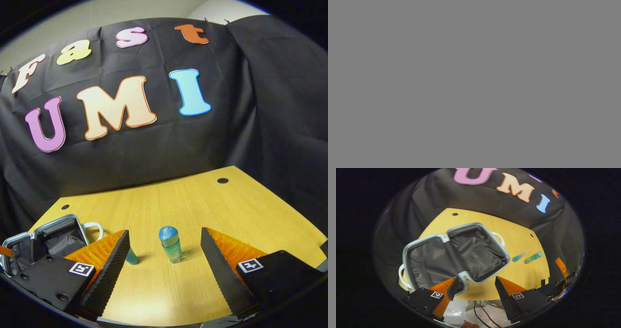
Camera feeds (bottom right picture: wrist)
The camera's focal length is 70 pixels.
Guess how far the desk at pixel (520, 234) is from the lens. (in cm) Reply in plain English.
The estimated depth of the desk at pixel (520, 234) from the camera is 57.0cm.
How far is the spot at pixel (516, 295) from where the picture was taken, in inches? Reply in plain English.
From the viewpoint of this photo, the spot at pixel (516, 295) is 2.4in away.
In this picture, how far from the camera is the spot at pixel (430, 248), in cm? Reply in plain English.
Looking through the camera, the spot at pixel (430, 248) is about 25.8cm away.
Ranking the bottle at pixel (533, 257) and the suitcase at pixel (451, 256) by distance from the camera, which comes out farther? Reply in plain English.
Looking at the bottle at pixel (533, 257) and the suitcase at pixel (451, 256), the one further back is the bottle.
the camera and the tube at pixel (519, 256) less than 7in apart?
no
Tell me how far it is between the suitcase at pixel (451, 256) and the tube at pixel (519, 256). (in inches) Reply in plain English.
Straight-line distance, the suitcase at pixel (451, 256) to the tube at pixel (519, 256): 13.7in.
